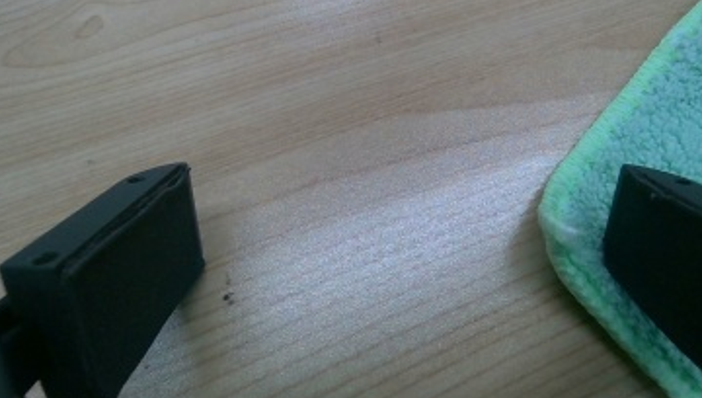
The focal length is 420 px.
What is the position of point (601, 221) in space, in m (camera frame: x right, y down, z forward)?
(0.053, 0.005, 0.086)

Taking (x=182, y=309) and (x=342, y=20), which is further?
(x=342, y=20)

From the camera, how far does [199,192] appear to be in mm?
105

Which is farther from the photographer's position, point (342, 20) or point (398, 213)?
point (342, 20)

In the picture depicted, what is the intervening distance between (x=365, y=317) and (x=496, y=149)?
53 millimetres

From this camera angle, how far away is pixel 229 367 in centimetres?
9.0

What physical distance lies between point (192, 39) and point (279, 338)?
8.7cm

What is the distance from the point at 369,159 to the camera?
0.349 ft

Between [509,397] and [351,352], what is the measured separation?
0.110 ft

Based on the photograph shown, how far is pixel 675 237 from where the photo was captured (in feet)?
0.221

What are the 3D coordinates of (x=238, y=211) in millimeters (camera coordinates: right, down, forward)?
(-26, 3, 102)

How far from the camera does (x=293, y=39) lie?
0.121 meters

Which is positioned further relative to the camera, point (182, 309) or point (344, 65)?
point (344, 65)

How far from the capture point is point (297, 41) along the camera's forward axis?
12.1cm

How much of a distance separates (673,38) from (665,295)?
3.30 inches

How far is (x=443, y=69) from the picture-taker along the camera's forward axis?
4.56 inches

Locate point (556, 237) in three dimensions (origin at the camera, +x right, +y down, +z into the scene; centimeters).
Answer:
(4.2, 0.8, 8.5)

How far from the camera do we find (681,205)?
0.066 metres

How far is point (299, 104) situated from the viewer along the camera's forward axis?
0.371ft

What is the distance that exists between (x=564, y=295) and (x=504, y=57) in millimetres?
67

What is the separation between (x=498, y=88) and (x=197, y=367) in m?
0.099
